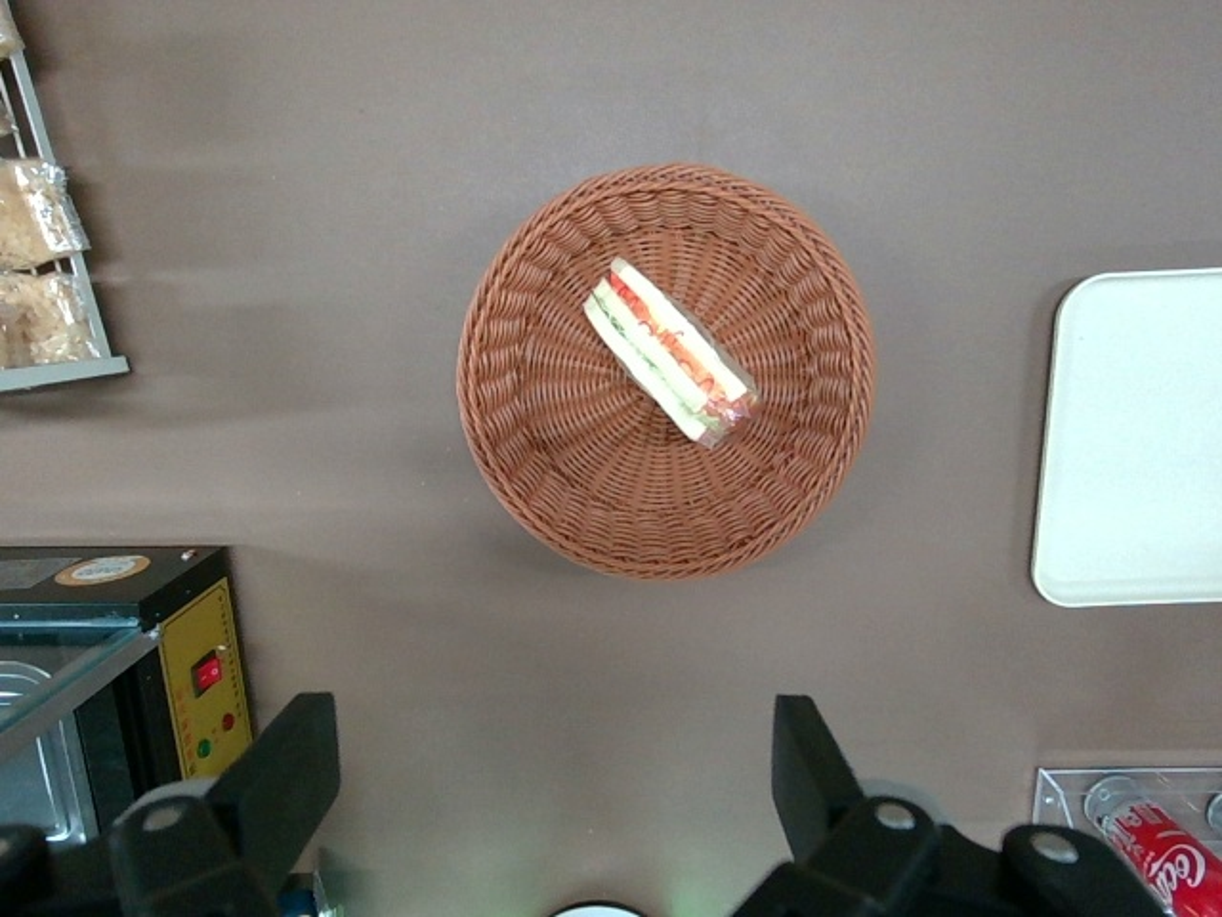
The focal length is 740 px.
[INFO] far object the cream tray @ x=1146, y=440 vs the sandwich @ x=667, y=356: the cream tray
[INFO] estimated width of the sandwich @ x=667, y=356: 0.052 m
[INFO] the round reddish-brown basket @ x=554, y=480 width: 0.292 m
